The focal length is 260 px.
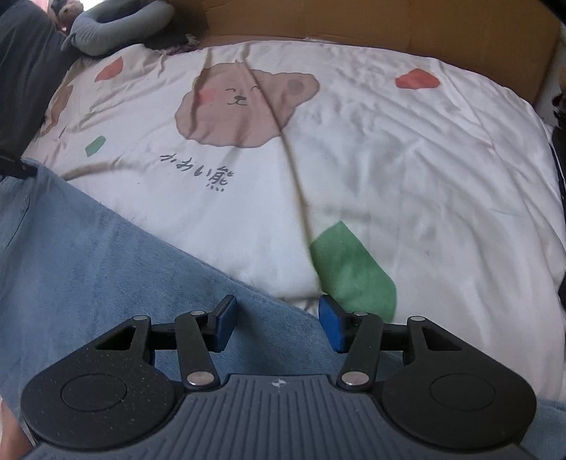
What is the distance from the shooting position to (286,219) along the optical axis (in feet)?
0.635

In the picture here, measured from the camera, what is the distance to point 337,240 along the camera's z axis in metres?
0.184

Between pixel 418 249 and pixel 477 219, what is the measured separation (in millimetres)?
65

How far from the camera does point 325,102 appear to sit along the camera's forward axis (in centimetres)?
26.0

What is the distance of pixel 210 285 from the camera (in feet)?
0.499

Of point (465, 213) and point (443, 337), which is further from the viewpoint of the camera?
point (465, 213)

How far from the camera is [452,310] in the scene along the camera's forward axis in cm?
14.5

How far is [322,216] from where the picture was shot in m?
0.194

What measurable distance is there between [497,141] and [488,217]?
4.59 inches

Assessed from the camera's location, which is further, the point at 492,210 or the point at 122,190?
the point at 122,190

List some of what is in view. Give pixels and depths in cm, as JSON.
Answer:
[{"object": "white bedcover", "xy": [406, 170], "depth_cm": 20.2}]

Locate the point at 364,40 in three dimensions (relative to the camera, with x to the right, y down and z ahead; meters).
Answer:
(0.134, -0.327, 0.320)

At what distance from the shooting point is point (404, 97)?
24.7cm

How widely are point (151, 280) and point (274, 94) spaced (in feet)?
0.805

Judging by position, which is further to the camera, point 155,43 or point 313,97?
point 155,43

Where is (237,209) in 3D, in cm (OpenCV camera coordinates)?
(-3.5, -2.5, 20.4)

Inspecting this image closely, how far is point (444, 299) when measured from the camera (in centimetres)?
15.0

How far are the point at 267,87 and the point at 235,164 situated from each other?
0.456 feet
